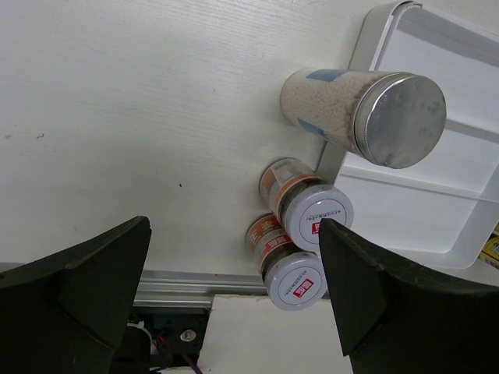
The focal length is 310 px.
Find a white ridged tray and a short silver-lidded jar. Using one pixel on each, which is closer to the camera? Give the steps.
White ridged tray: at (432, 210), depth ≈ 41.3 cm
Short silver-lidded jar: at (385, 116), depth ≈ 17.9 cm
Compare the depths: 17.9 < 41.3
Closer to the camera: short silver-lidded jar
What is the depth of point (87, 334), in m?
0.09
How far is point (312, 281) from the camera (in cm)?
28.9
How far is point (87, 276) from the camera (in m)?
0.09
